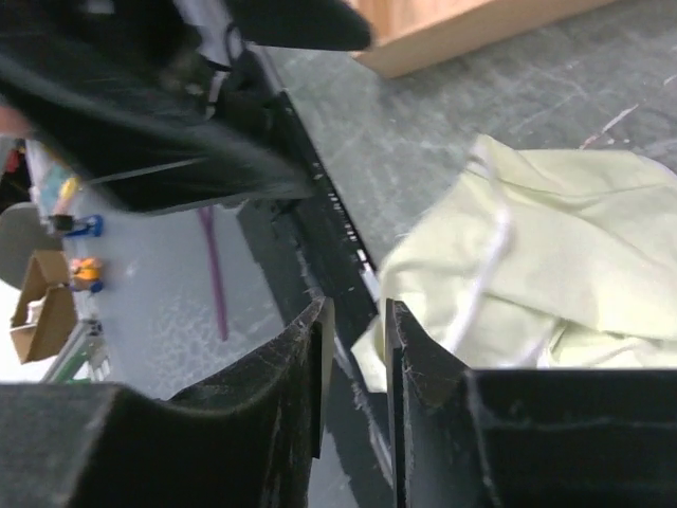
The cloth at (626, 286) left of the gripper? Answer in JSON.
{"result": false}
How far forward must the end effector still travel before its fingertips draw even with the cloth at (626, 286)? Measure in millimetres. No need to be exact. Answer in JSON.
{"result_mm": 76}
